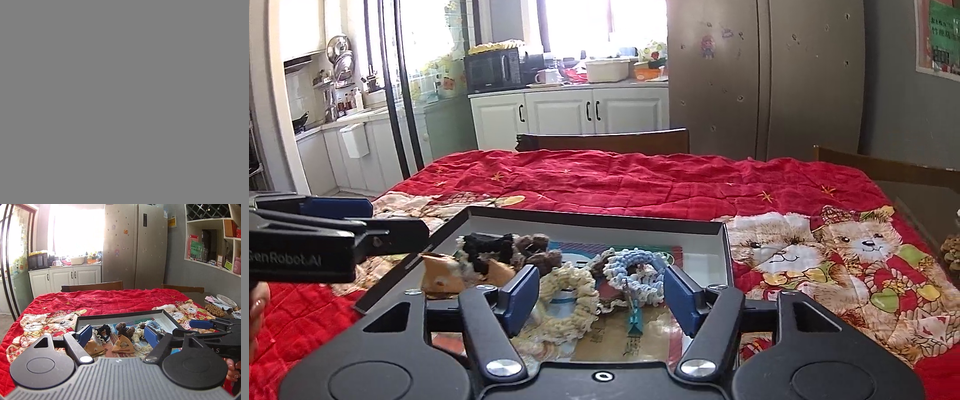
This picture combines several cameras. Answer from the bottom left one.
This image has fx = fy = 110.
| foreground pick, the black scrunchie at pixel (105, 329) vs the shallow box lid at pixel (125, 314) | The black scrunchie. |
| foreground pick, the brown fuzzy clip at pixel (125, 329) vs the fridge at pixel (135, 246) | The brown fuzzy clip. |
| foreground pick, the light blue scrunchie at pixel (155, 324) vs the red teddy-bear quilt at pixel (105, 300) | The light blue scrunchie. |
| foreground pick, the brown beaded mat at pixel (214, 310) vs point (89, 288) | The brown beaded mat at pixel (214, 310). |
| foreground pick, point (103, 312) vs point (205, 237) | Point (103, 312). |
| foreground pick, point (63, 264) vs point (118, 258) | Point (118, 258). |
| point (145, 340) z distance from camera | 308mm. |
